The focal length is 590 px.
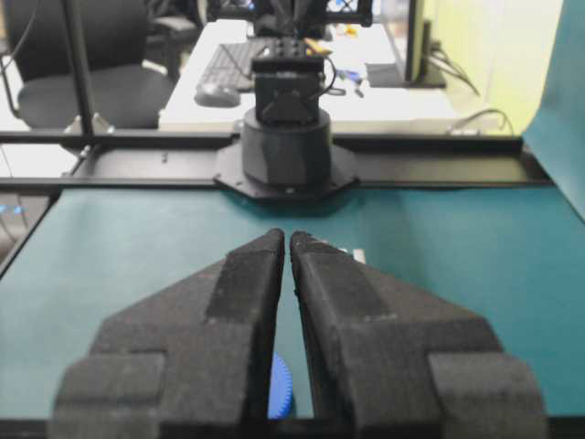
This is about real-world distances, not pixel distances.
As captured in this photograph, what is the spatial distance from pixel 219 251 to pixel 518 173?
443 mm

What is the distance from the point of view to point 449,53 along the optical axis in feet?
4.82

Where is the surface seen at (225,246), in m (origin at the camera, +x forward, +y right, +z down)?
(0.654, -0.070, 0.020)

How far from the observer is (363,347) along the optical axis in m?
0.09

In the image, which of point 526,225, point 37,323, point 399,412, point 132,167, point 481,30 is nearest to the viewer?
point 399,412

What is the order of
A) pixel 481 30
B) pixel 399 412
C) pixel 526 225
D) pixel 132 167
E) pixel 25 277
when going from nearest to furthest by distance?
pixel 399 412 < pixel 25 277 < pixel 526 225 < pixel 132 167 < pixel 481 30

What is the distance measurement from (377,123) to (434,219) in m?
0.36

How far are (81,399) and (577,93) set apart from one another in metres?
0.73

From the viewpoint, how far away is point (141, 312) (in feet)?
0.32

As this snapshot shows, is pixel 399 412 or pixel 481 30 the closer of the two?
pixel 399 412

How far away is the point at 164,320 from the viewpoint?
0.311 feet

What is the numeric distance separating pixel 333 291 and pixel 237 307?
0.02 metres

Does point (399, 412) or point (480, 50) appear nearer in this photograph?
point (399, 412)

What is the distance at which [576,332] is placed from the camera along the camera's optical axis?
0.54 metres

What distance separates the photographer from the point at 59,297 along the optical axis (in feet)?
1.88

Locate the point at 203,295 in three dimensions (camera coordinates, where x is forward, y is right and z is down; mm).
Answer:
(106, -15, 12)

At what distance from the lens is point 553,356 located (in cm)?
51.3

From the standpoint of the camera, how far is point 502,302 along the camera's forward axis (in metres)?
0.58

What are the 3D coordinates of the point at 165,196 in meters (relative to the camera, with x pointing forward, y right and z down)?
(0.751, -0.155, -0.041)

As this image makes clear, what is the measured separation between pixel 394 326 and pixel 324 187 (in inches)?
25.66

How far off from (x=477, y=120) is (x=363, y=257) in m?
0.55

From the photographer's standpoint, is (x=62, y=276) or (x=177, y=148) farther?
(x=177, y=148)

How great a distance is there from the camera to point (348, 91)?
3.760 feet
